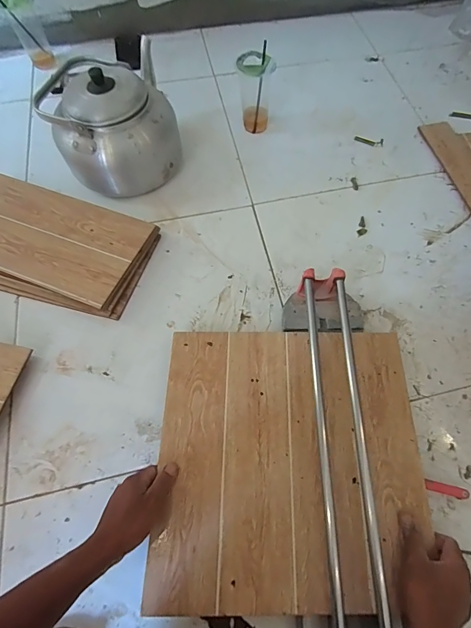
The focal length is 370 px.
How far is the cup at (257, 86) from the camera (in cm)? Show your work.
Endpoints: (254, 50), (263, 132)
True size ≈ 19.7 cm
Size in pixels = sqrt((263 - 254)^2 + (132 - 50)^2) = 82 px
Depth = focal length * true size / size in pixels = 370 * 19.7 / 82 = 88.9 cm
